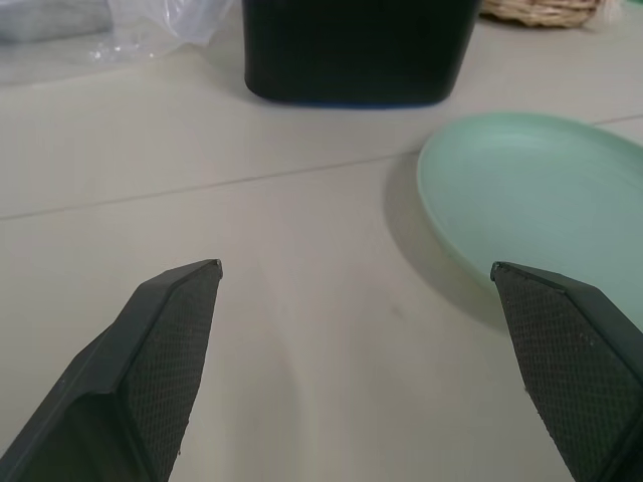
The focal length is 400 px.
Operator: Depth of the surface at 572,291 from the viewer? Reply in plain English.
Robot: The estimated depth of the surface at 572,291 from the camera is 7.4cm.
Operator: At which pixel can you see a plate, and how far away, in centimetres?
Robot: 542,192, 27.0cm
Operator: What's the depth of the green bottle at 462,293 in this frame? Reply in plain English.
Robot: There isn't a green bottle in this view.
